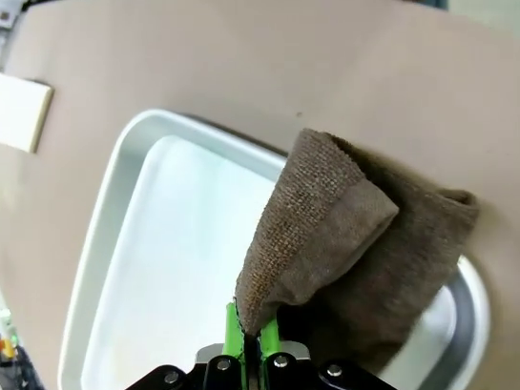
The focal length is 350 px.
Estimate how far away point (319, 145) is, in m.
0.120
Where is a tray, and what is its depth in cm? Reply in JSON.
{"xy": [186, 189], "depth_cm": 26.4}
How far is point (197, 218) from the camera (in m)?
0.256
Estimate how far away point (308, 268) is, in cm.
11.9
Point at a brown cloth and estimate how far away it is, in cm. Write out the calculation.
Position in the image: (324, 214)
Edges: (236, 298), (356, 166)
Span in pixels = sqrt((356 - 236)^2 + (298 - 166)^2) = 178 px
Actual span ≈ 6.4 cm
Depth = focal length * actual span / span in pixels = 350 * 6.4 / 178 = 12.6 cm
